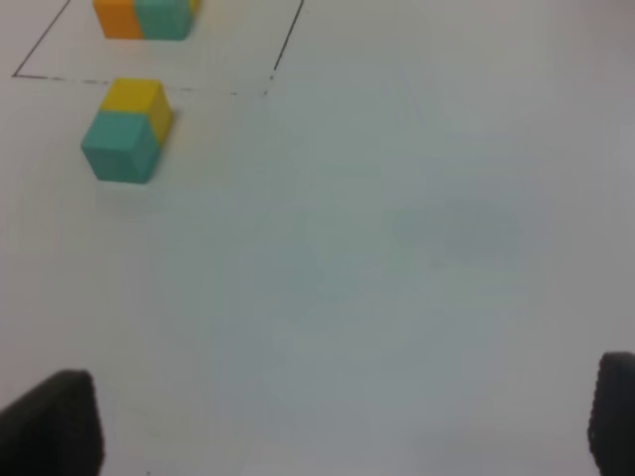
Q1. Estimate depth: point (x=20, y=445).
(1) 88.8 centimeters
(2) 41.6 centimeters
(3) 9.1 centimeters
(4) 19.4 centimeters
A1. 3

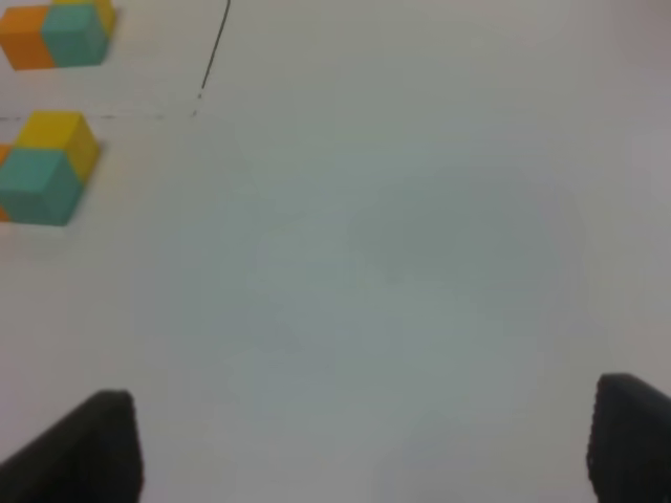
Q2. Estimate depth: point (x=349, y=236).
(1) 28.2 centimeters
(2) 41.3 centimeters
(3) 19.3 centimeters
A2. 2

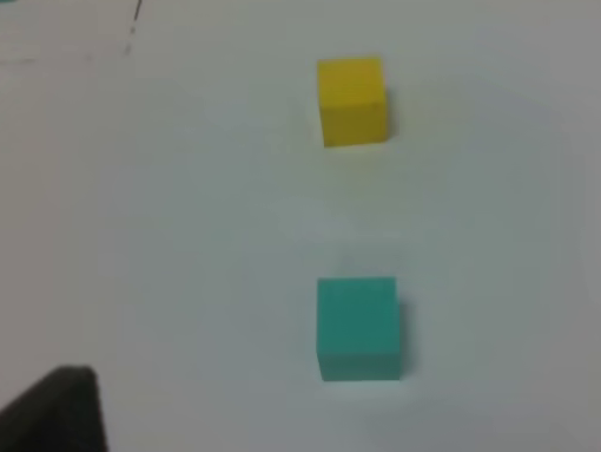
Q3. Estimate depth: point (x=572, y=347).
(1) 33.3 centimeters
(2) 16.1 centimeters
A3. 1

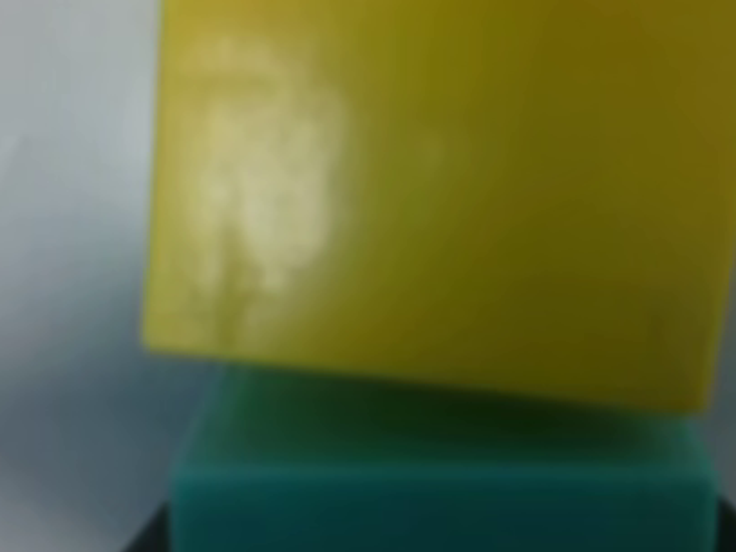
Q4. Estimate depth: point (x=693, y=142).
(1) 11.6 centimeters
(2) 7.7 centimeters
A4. 2

